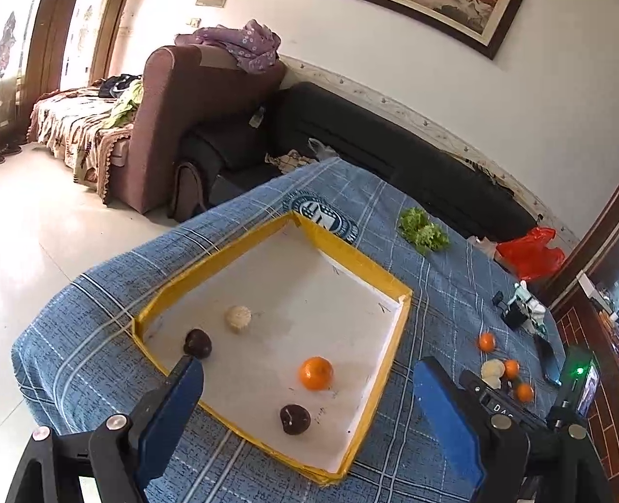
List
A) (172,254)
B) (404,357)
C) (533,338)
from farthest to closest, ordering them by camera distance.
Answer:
(533,338), (404,357), (172,254)

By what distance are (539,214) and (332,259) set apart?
5.775 feet

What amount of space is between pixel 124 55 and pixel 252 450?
11.272ft

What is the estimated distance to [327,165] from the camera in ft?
2.58

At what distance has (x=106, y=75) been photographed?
7.171 feet

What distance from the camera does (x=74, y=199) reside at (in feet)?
4.40

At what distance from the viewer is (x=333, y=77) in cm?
170.5

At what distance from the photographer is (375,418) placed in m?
0.29

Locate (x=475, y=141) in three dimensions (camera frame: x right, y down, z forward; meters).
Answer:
(1.033, -0.708, 1.567)

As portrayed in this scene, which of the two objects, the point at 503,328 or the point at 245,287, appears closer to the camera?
the point at 245,287

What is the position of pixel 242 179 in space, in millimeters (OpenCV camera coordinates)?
(-315, -346, 1369)

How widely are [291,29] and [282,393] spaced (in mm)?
2165

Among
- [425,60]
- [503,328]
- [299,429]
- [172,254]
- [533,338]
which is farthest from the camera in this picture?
[425,60]

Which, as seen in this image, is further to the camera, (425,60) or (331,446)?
(425,60)

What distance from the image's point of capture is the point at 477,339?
47.6 cm

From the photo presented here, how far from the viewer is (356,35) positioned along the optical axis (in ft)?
5.03

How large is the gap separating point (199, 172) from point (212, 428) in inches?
53.67

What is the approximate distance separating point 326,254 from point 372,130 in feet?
4.47

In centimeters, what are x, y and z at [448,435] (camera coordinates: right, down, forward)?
(4.3, 5.5, 7.0)

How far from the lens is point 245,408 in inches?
9.50

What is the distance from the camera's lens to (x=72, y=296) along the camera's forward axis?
23.8cm

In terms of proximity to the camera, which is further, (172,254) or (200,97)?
(200,97)

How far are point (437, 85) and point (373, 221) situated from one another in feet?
4.76
